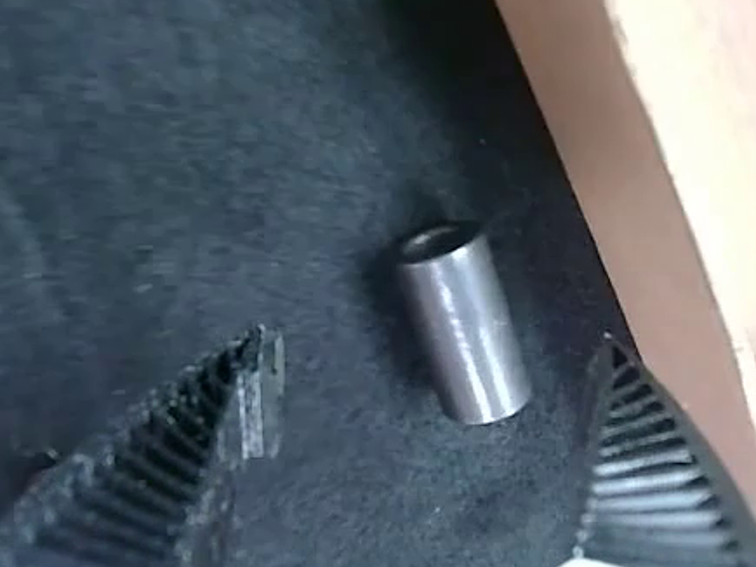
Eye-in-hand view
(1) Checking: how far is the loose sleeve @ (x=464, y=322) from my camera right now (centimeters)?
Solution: ~16.3 centimeters
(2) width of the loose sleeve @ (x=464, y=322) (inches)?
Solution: ~0.8 inches
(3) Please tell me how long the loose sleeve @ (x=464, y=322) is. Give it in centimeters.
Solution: ~4.3 centimeters
